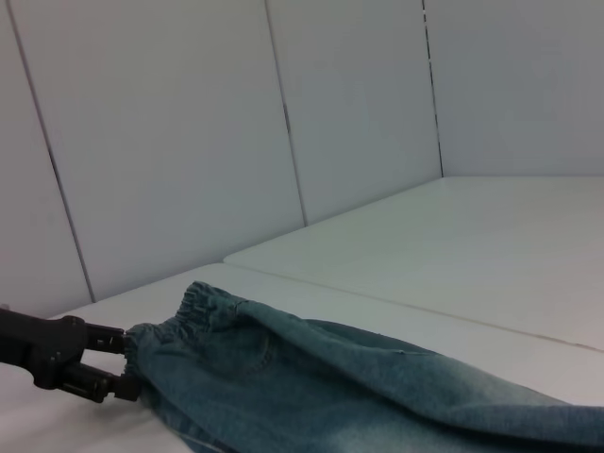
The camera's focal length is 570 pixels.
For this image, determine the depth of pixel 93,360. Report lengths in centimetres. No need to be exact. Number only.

60

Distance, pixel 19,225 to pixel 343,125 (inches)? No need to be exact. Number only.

22

